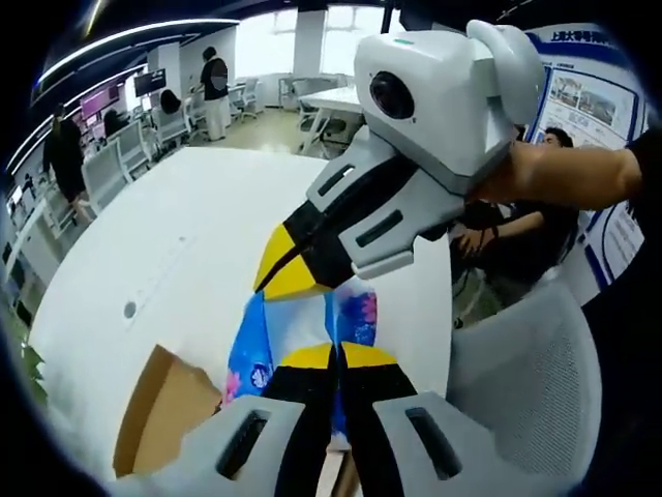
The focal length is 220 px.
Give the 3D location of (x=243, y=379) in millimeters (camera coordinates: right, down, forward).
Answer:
(-57, 79, 104)

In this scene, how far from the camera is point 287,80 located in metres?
3.670

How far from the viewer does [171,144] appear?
7.479 feet

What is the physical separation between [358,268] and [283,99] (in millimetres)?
5190

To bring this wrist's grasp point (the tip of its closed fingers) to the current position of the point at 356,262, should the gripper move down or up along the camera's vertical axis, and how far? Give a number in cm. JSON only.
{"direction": "up", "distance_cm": 4.3}

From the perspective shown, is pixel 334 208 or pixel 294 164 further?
pixel 294 164

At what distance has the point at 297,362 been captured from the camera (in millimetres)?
80

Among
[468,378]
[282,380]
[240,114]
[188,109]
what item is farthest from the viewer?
[240,114]

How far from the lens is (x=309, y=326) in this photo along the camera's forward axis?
12.4 cm

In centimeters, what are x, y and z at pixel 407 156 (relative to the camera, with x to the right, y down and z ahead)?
(3.5, -4.6, 10.3)

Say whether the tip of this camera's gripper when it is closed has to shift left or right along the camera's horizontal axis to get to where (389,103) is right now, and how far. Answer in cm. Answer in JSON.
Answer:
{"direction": "right", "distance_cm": 2.3}

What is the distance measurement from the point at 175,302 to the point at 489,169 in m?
0.464

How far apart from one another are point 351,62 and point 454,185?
16.011 feet

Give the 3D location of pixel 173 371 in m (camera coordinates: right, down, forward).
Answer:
(-0.250, 0.189, 0.217)

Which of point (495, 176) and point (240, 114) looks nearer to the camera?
point (495, 176)

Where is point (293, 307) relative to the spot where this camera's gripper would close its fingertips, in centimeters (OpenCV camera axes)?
(-2.6, -1.3, 0.6)

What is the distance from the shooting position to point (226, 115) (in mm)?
2957

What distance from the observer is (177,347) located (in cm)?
26.1

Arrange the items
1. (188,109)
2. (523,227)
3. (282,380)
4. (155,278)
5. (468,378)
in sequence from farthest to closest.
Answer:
(188,109) → (523,227) → (155,278) → (468,378) → (282,380)

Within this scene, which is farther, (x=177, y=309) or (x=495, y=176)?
(x=177, y=309)

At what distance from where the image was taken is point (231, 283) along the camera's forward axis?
36.2 centimetres

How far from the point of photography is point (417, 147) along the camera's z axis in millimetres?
85

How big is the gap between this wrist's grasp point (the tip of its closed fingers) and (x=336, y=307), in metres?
0.015

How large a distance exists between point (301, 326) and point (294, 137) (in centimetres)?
330.4

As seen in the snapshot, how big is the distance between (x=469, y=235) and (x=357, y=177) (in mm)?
848

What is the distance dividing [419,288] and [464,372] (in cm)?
18.3

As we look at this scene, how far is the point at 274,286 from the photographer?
0.121 metres
